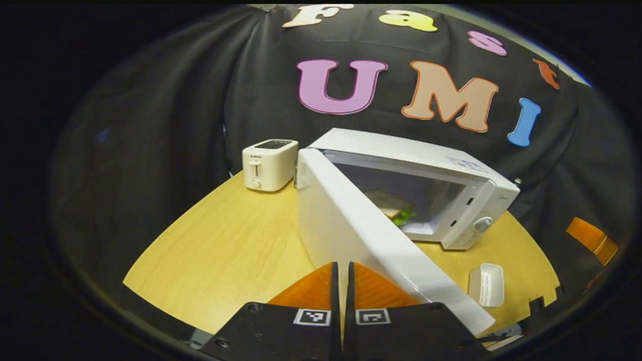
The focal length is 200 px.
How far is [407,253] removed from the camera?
12.4 cm

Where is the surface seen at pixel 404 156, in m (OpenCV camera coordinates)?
(0.138, -0.048, 0.305)

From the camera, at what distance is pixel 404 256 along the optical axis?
0.121m

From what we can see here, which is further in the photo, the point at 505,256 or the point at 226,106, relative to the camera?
the point at 226,106

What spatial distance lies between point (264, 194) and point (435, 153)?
18.72 inches

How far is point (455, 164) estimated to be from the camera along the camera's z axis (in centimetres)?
30.2

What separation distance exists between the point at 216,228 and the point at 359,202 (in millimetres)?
368

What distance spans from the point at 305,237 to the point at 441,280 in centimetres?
28.1

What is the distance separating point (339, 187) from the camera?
0.215 meters

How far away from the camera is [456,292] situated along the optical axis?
0.081 m

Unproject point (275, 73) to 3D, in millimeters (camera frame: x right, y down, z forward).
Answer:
(-183, -456, 621)

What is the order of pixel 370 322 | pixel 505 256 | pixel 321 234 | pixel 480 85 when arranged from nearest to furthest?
pixel 370 322
pixel 321 234
pixel 505 256
pixel 480 85

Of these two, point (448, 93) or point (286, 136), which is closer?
point (448, 93)

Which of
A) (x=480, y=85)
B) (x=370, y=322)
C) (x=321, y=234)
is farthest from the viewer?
(x=480, y=85)

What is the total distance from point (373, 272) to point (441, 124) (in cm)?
64.9

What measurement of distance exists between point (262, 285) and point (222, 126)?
0.714m

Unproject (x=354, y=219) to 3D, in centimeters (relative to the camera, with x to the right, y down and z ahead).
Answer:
(2.9, 3.8, 16.4)

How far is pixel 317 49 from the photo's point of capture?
0.548m

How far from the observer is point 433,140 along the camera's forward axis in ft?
1.963

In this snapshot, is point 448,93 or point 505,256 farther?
point 448,93

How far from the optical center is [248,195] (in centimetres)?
55.7

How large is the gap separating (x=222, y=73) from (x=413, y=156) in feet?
2.555

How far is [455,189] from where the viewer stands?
1.105 ft
